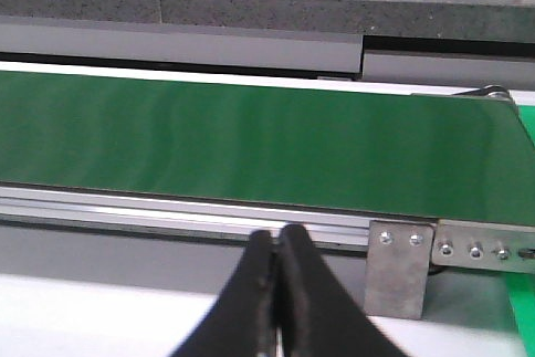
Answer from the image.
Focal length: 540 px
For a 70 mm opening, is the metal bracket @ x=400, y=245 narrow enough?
Yes.
